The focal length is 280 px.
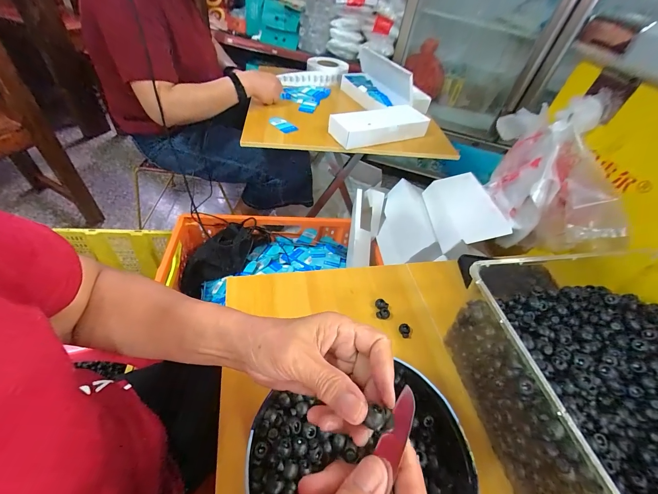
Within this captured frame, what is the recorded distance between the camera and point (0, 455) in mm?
153

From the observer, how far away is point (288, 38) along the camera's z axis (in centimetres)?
143.5

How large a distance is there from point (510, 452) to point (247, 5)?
6.306ft

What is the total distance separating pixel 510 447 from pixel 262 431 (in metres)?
0.250

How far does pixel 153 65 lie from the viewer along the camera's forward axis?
0.681 m

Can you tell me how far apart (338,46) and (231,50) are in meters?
0.588

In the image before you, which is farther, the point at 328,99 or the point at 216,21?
the point at 216,21

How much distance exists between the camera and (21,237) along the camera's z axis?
0.247 meters

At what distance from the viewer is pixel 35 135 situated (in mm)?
865

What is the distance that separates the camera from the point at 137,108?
0.745 m

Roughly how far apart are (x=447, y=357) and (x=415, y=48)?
1454 mm

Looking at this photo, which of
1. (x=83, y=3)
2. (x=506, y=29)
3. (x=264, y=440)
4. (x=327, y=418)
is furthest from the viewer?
(x=506, y=29)

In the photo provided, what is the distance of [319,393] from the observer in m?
0.197

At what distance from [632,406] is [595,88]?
1.549 ft

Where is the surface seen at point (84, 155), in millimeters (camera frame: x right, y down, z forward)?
(-1217, -453, 1415)

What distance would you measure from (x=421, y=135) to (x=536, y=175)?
0.389 meters

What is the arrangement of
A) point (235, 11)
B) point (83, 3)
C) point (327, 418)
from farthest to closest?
point (235, 11) > point (83, 3) > point (327, 418)

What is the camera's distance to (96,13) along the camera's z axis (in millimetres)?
621

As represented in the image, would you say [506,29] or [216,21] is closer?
[506,29]

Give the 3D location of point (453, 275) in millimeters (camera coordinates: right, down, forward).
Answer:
(211, 48, 481)

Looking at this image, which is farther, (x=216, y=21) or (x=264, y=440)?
(x=216, y=21)

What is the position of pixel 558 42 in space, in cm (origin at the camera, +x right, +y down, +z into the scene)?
(86.2, -76.9, 106.7)

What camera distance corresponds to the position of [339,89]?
3.280ft
